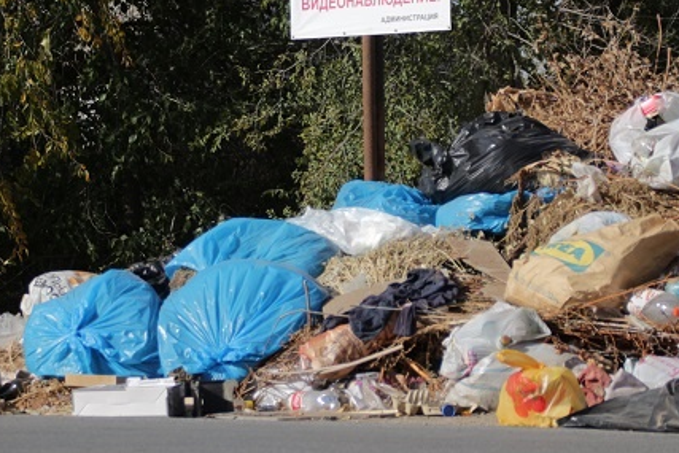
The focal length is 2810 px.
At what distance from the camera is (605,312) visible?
1435 centimetres

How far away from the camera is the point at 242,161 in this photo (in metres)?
27.6

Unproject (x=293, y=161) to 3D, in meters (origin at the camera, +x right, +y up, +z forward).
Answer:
(-0.45, 0.63, 27.32)

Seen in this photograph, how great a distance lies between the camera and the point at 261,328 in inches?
589

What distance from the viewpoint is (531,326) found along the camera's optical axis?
13963mm

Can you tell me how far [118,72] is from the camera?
85.0 ft

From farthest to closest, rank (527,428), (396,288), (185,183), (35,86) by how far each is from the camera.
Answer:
(185,183), (35,86), (396,288), (527,428)

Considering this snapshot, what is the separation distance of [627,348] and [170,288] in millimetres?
3766

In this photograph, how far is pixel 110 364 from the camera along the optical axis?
1555 centimetres

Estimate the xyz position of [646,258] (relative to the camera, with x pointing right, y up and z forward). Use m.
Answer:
(1.58, -0.16, 14.50)

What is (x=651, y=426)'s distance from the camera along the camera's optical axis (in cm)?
1154

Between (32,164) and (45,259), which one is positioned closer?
(32,164)

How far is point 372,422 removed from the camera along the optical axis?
1330cm

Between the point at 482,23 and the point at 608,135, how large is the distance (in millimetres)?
5473

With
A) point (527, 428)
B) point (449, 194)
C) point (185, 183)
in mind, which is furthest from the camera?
point (185, 183)

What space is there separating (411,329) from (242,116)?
37.4ft

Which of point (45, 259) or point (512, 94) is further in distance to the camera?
point (45, 259)

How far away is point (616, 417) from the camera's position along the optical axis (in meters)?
11.9

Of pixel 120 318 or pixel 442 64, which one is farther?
pixel 442 64

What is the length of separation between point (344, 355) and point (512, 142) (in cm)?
412

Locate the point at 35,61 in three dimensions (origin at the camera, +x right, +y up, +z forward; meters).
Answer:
(-2.46, 1.34, 22.70)

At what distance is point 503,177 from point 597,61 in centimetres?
332

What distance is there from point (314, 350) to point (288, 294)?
869mm
